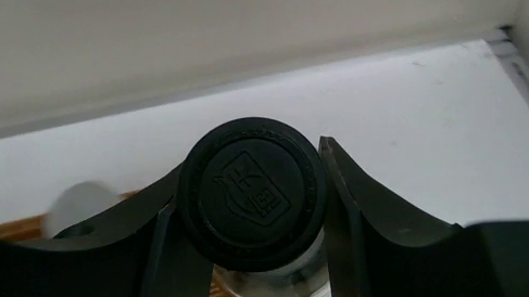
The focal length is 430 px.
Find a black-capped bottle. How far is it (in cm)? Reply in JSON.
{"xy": [251, 192], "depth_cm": 9.2}
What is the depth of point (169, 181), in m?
0.10
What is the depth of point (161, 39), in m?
0.57
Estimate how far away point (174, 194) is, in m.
0.09
